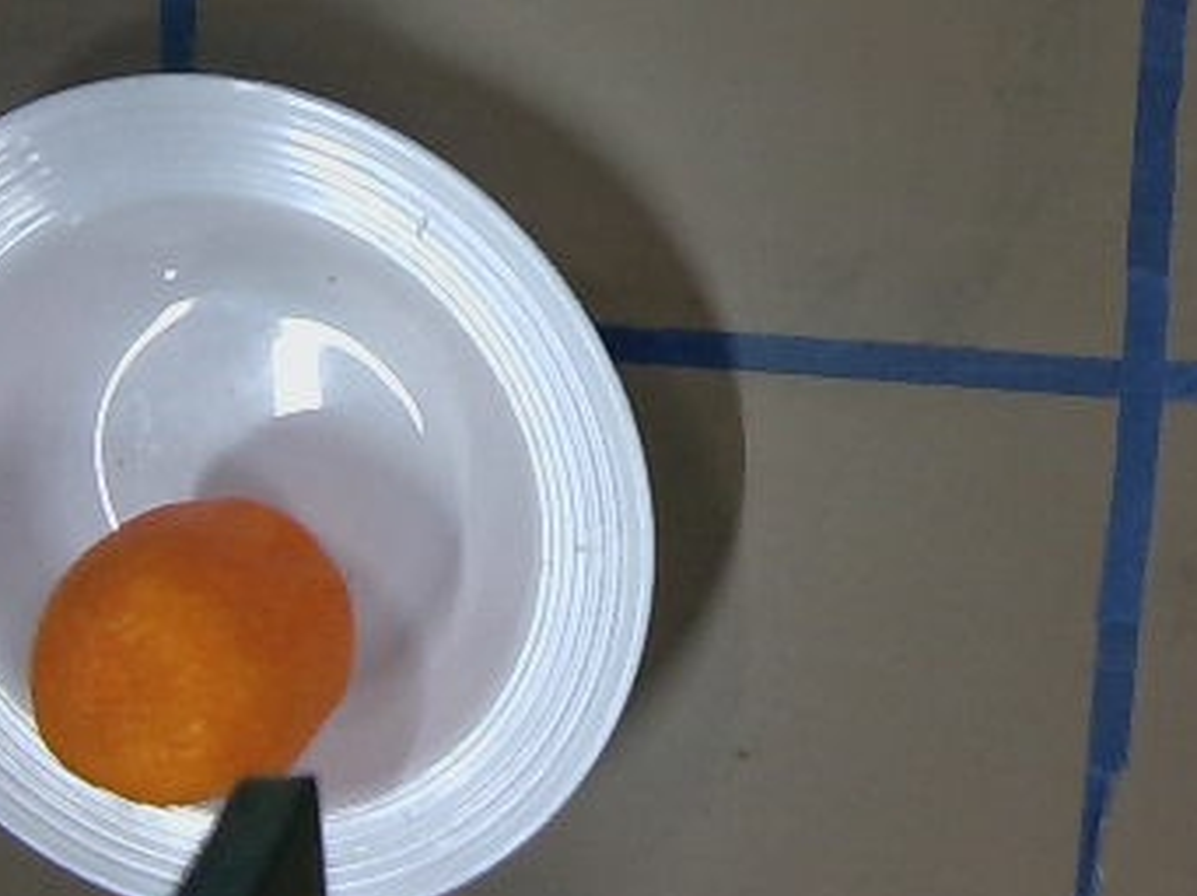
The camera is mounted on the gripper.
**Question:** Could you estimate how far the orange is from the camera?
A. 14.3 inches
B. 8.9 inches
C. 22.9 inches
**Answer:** A.

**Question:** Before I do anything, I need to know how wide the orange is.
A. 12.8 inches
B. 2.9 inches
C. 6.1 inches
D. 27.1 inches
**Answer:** B.

